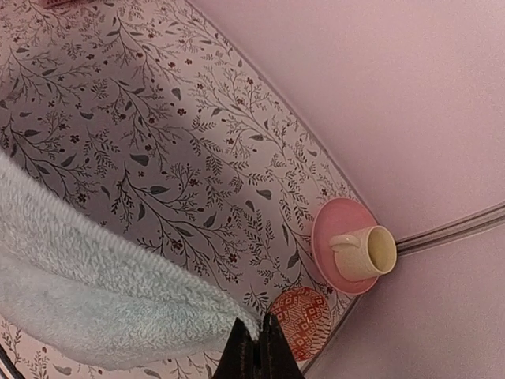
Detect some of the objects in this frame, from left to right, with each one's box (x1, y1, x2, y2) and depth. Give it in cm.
1. pink plate: [270, 287, 331, 362]; 37.4 cm
2. pink plate: [312, 198, 378, 295]; 53.6 cm
3. cream mug: [329, 226, 397, 281]; 47.9 cm

